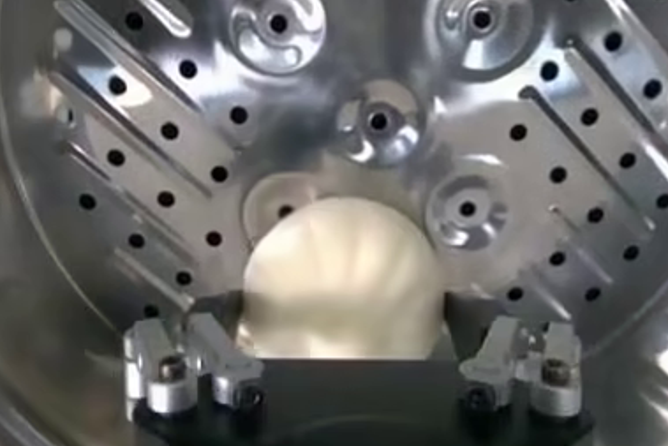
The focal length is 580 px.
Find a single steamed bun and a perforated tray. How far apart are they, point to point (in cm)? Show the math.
Single steamed bun: at (337, 279), depth ≈ 22.8 cm
Perforated tray: at (277, 27), depth ≈ 21.2 cm
Difference in the image plane ≈ 9.8 cm
Depth difference = 22.8 − 21.2 = 1.6 cm
Straight-line distance = √(difference in the image plane² + depth difference²) = √(9.8² + 1.6²) = 9.9 cm
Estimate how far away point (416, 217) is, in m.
0.232
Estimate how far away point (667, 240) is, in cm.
23.2
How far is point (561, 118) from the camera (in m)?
0.218
